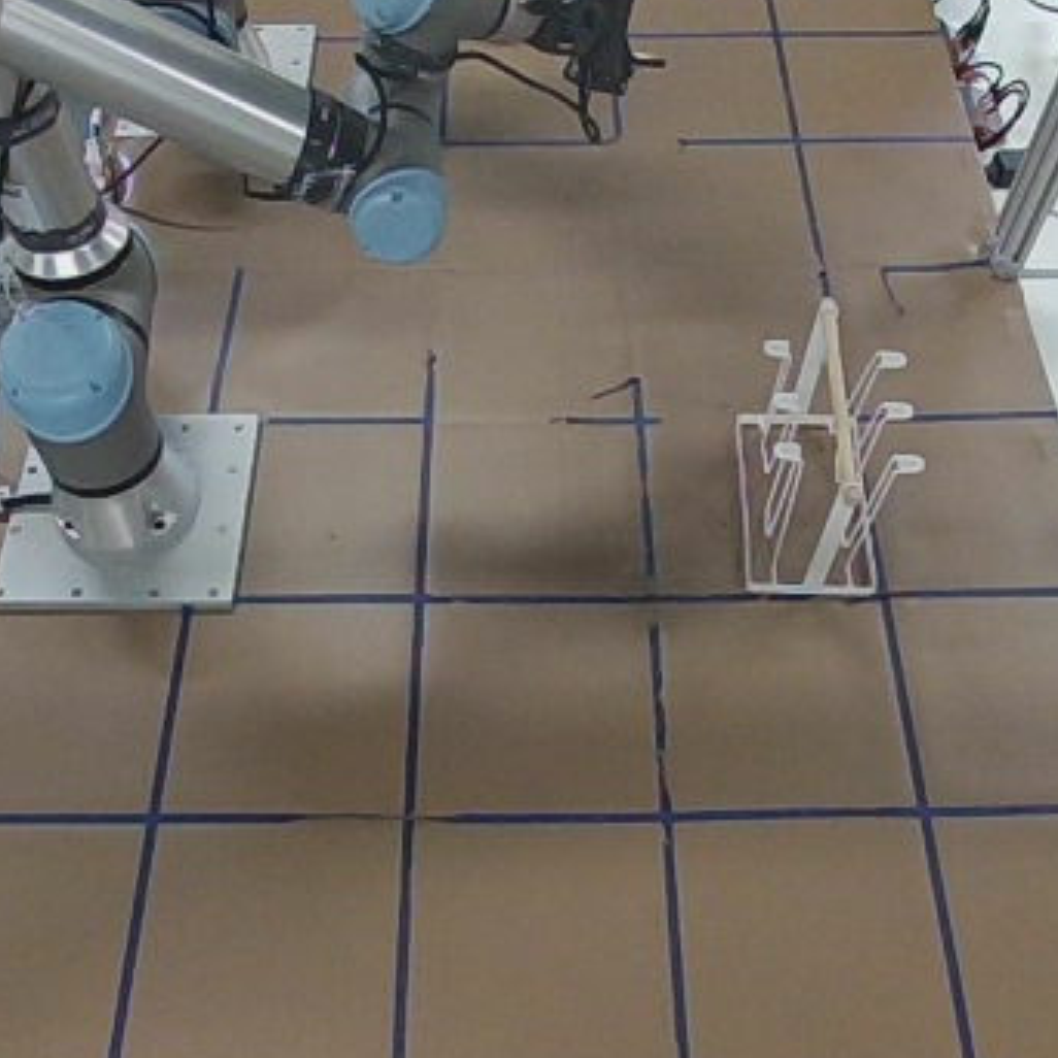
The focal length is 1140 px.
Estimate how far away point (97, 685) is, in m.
1.13
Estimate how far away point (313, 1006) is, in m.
0.98
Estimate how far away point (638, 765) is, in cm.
108.5
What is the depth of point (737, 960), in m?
0.99
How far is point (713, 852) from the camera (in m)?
1.04
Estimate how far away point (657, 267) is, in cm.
141.8
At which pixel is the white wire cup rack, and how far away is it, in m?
(802, 527), 1.202 m
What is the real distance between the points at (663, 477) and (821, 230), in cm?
45.0
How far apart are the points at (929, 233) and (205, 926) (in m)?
1.19
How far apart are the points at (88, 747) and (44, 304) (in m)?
0.41
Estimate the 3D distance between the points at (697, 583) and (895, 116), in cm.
82.7
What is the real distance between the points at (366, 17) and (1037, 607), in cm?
83.2
